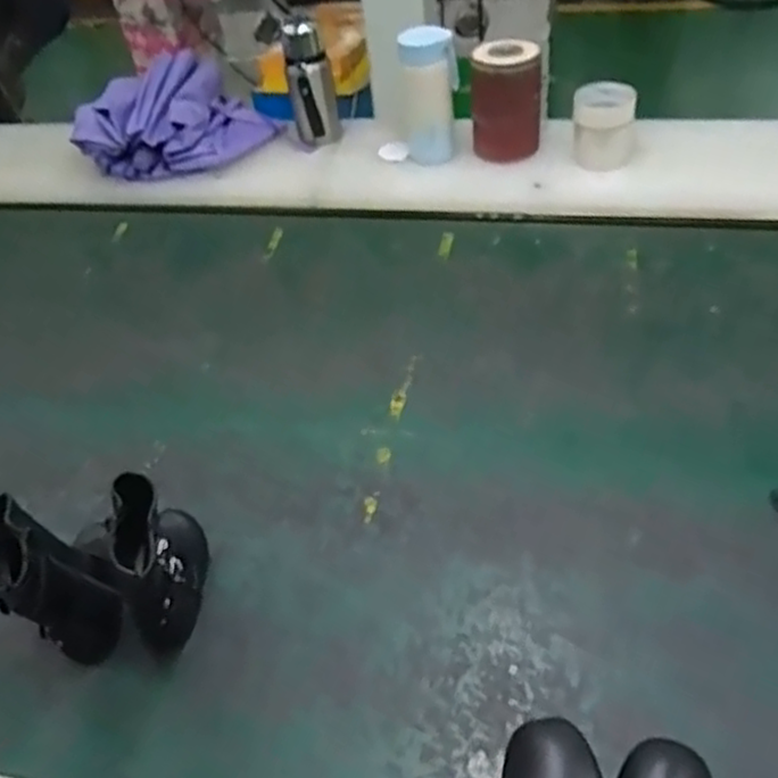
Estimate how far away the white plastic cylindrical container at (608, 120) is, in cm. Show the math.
Edge pixels: (604, 81), (604, 171)
Real size ≈ 13.3 cm
Size in the image = 171 - 81 = 90 px
Focal length ≈ 780 px
Distance = focal length · real size / size in the image = 780 · 13.3 / 90 = 115.3 cm
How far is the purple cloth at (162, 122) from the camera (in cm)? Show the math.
Edge pixels: (70, 141), (218, 67)
Real size ≈ 26.8 cm
Size in the image = √((218 - 70)² + (141 - 67)²) = 165 px
Distance = focal length · real size / size in the image = 780 · 26.8 / 165 = 126.7 cm
